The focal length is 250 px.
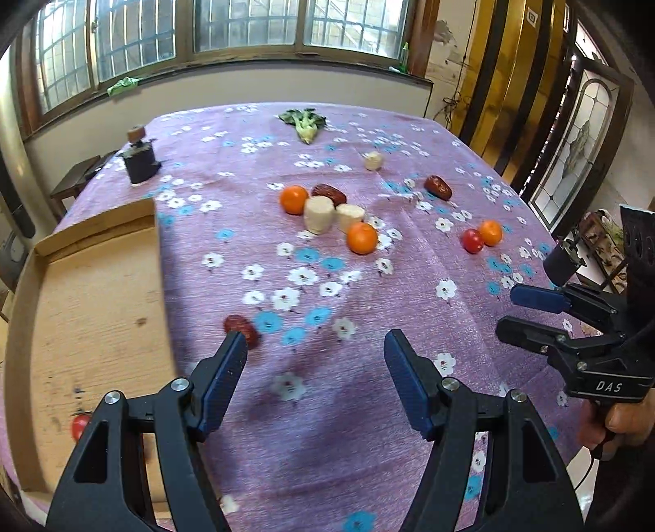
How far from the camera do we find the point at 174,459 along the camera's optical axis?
0.138ft

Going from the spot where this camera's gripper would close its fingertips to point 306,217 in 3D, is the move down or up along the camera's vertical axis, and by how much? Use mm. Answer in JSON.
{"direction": "up", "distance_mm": 89}

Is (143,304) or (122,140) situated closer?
(143,304)

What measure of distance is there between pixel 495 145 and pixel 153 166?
158.9 centimetres

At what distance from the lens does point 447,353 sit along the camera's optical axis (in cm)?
19.7

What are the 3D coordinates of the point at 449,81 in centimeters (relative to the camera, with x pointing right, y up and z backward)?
(81.2, 112.6, -104.3)

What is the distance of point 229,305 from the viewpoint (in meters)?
0.209

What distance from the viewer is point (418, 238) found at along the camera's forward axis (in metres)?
0.287

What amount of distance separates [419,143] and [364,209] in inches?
14.50

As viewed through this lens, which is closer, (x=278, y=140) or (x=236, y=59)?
(x=278, y=140)

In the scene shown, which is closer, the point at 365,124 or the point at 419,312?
the point at 419,312

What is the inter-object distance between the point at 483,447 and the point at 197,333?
26.5 centimetres

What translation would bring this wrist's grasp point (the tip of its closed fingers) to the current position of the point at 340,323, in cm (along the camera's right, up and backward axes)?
(2.2, -1.1, -7.8)

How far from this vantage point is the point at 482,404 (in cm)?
6.4

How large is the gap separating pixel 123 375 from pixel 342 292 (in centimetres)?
21.0

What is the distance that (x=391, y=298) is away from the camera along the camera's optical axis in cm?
23.0

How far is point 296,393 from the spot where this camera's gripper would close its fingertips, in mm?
69

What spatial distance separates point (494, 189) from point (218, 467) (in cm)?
62.4

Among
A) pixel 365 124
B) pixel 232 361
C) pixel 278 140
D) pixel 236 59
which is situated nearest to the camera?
pixel 232 361

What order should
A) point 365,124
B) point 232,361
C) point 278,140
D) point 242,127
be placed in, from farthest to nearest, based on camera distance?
point 365,124, point 242,127, point 278,140, point 232,361

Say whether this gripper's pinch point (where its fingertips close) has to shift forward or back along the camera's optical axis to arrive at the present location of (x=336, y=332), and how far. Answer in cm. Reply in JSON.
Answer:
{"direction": "forward", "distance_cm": 7.3}

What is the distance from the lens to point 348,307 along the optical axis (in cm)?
21.7

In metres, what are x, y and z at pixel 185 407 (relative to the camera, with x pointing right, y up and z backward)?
(-0.042, -0.045, -0.065)

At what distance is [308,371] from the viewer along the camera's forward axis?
18.0 cm

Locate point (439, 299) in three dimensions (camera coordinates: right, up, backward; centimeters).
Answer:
(12.7, -3.2, -23.4)

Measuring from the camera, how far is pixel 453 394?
0.219ft

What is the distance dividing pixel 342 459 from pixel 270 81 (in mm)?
1422
